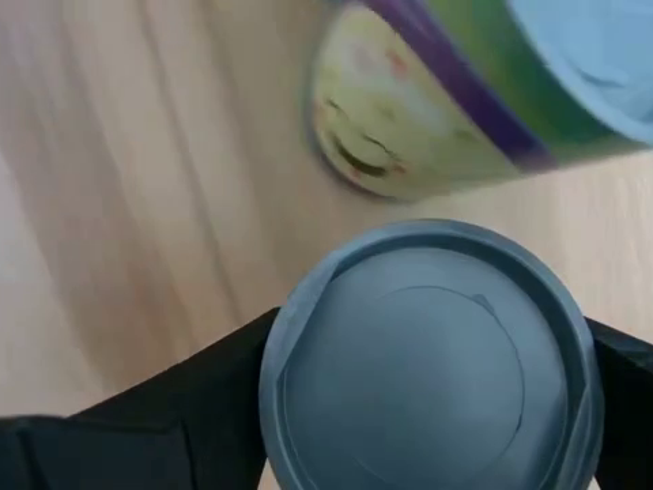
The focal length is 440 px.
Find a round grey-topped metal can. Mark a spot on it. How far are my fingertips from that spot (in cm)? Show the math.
Where the fingertips would meet: at (426, 322), depth ≈ 10.9 cm
Round grey-topped metal can: at (431, 392), depth ≈ 8.1 cm
Forward = object depth - fingertip depth = 8.1 - 10.9 = -2.8 cm
Right of the fingertips ≈ -0.2 cm
Down from the fingertips ≈ 0.8 cm
Distance = √(forward² + right² + down²) = √((-2.8)² + (-0.2)² + 0.8²) = 2.9 cm
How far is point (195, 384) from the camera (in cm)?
6.6
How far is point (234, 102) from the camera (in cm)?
16.3
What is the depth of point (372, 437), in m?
0.078
